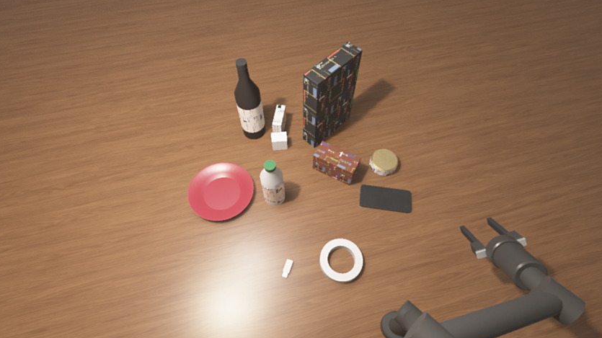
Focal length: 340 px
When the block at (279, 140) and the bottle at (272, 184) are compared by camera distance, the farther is the block.
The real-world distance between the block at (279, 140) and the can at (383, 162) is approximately 34 cm.
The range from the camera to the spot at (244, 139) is 113 cm.
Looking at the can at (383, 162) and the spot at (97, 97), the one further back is the spot at (97, 97).
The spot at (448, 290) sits 89 cm from the camera.
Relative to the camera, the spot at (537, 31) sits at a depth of 142 cm.
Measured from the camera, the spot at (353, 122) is 117 cm away.
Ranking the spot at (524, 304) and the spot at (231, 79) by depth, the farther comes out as the spot at (231, 79).
